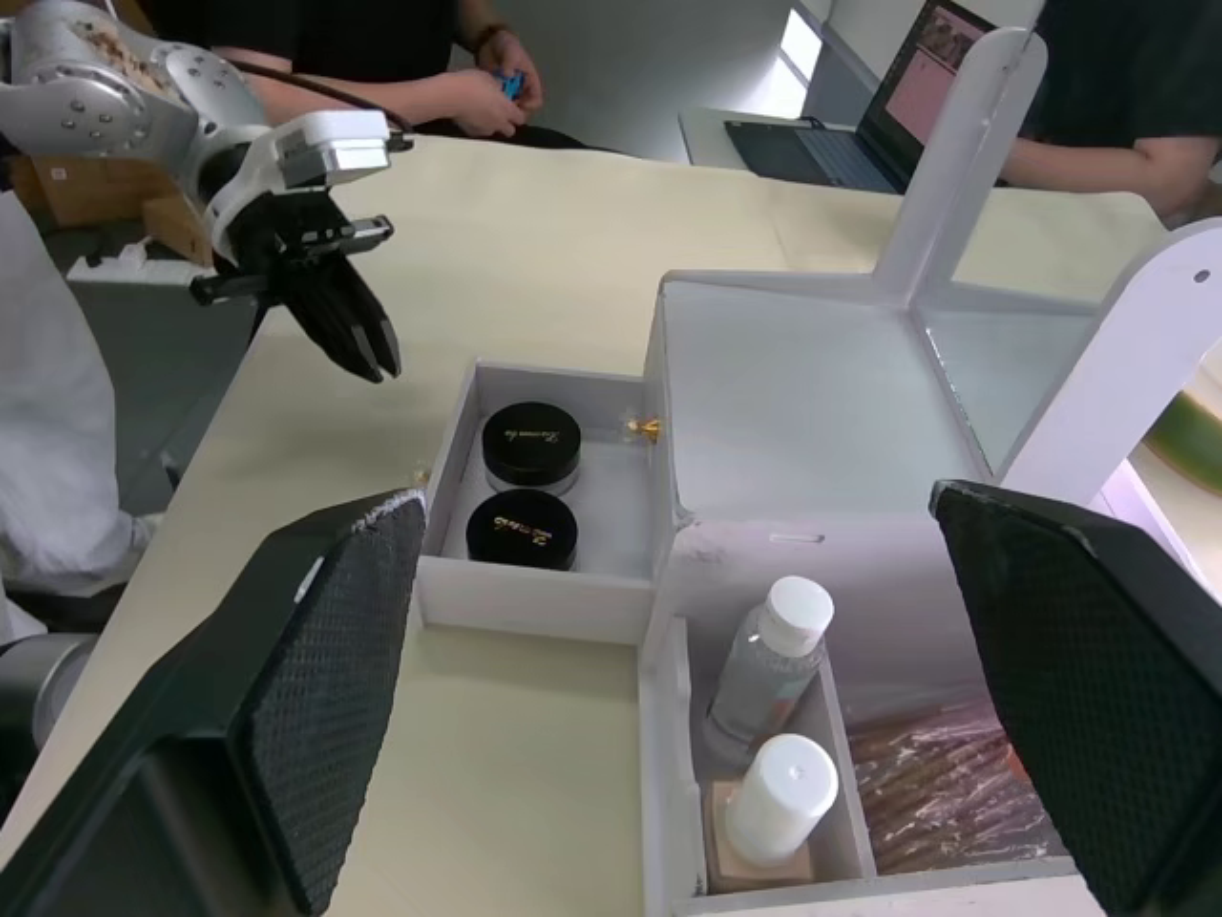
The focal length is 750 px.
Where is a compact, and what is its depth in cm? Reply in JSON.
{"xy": [531, 440], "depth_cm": 39.5}
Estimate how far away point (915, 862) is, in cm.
28.1
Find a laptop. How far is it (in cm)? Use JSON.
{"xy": [951, 33], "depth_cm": 103.8}
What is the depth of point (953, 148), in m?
0.335
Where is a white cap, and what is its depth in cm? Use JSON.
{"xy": [791, 784], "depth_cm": 21.8}
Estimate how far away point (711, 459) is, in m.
0.297
